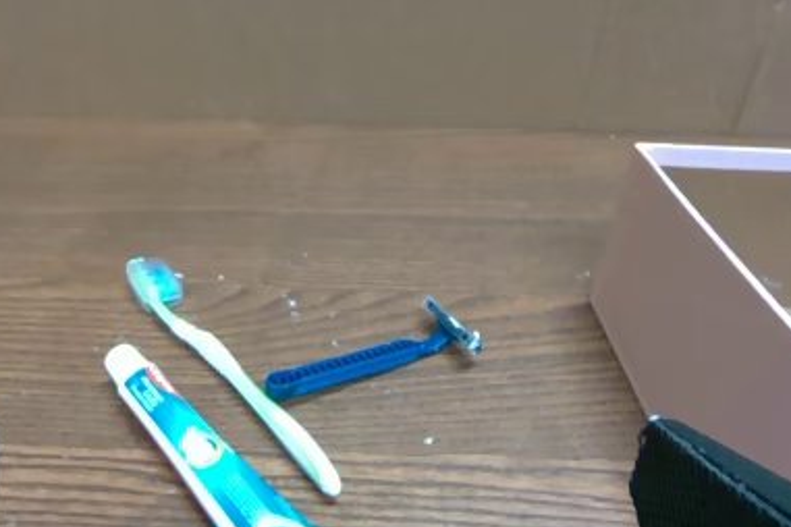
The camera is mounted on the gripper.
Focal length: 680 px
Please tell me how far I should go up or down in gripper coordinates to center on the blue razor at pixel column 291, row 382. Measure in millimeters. 144 millimeters down
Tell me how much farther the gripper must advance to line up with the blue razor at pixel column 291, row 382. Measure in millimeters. 180 millimeters
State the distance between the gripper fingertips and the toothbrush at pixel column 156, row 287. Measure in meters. 0.300 meters
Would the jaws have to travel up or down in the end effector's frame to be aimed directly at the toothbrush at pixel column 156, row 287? down
